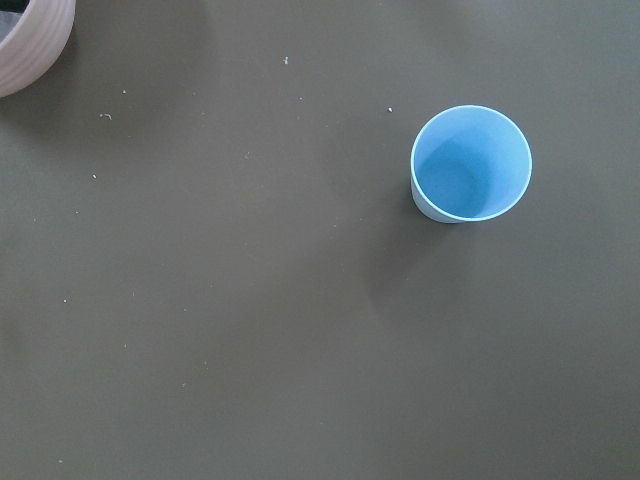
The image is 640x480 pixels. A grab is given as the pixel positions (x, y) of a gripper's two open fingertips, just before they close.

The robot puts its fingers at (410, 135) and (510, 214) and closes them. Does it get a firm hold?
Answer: Yes

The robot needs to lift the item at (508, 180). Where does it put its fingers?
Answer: [[413, 131], [510, 214]]

